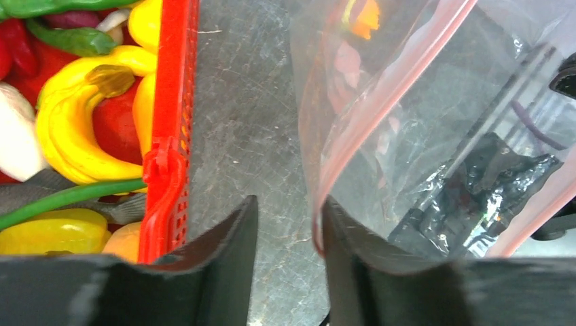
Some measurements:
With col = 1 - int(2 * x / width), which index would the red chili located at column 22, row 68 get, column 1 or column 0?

column 1

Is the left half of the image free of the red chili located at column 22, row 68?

no

